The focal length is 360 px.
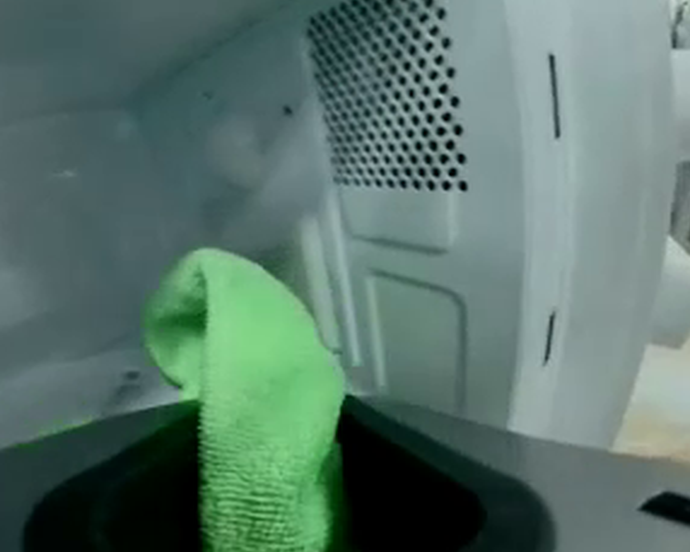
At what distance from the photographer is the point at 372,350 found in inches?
5.86

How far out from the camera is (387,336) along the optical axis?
140mm

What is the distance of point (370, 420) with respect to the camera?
0.105 m

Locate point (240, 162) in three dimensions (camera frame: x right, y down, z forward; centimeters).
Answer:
(-4.8, -5.2, 15.7)

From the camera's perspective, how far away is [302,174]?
0.135m

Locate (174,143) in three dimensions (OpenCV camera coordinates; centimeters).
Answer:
(-10.4, -8.1, 19.7)

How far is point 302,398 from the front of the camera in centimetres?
10.0

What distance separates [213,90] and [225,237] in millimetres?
81

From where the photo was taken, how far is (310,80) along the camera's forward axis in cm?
11.2

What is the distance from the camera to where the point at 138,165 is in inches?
9.26

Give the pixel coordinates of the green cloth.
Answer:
(240,370)

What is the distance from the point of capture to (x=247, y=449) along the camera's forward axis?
0.094 meters
